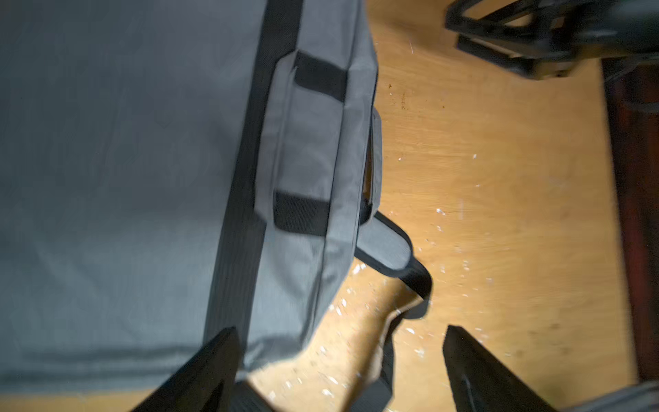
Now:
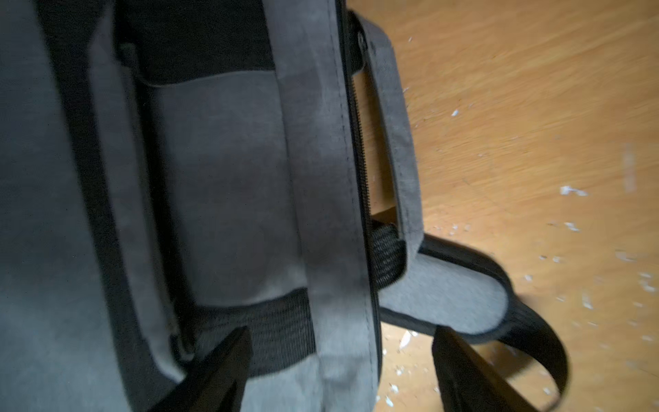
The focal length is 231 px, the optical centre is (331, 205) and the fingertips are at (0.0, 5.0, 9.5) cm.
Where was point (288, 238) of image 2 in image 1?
[329, 172]
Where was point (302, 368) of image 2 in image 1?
[316, 242]
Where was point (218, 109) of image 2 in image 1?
[317, 107]
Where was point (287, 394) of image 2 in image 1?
[305, 253]
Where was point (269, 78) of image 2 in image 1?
[339, 105]
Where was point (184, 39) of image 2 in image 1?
[309, 75]
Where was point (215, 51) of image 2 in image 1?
[320, 86]
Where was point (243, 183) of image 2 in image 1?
[317, 140]
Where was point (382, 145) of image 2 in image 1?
[370, 159]
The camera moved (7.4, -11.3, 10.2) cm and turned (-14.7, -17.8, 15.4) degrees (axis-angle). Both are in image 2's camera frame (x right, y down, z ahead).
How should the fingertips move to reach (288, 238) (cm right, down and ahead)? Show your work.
Same point in image 1: (329, 172)
Lens distortion: small
With the camera's turn undone = (329, 172) rotated by (14.7, 17.8, -15.4) degrees = (386, 97)
Parallax in y = 97 - 238 = -141 px
Pixels from centre = 97 - 205 = -108 px
Depth = (focal length * move down - pixels from centre * move ahead) / parallax = (231 * (-11.3) - (-108) * 10.2) / (-141) = (-2610.3 - (-1101.6)) / (-141) = -1508.7 / (-141) = 10.7 cm
Right of the camera = (x - centre x) * depth / focal length = (288 - 331) * 10.7 / 231 = -2.0 cm
Down from the camera = (y - centre y) * depth / focal length = (238 - 205) * 10.7 / 231 = 1.5 cm
From the fingertips = (right, down, depth) - fingertips = (-2.0, 1.5, 10.7) - (0.0, 5.0, 9.5) = (-2.0, -3.5, 1.2) cm
Between the fingers? no
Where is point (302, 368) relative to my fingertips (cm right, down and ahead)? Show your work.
Same point in image 1: (316, 242)
Lens distortion: small
With the camera's turn undone = (316, 242) rotated by (14.7, 17.8, -15.4) degrees = (391, 176)
Parallax in y = 176 - 368 = -192 px
Pixels from centre = 176 - 205 = -29 px
Depth = (focal length * move down - pixels from centre * move ahead) / parallax = (231 * (-11.3) - (-29) * 10.2) / (-192) = (-2610.3 - (-295.8)) / (-192) = -2314.5 / (-192) = 12.1 cm
Right of the camera ~ -1.6 cm
Down from the camera ~ 8.0 cm
From the fingertips = (right, down, depth) - fingertips = (-1.6, 8.0, 12.1) - (0.0, 5.0, 9.5) = (-1.6, 3.0, 2.6) cm
Between the fingers? no
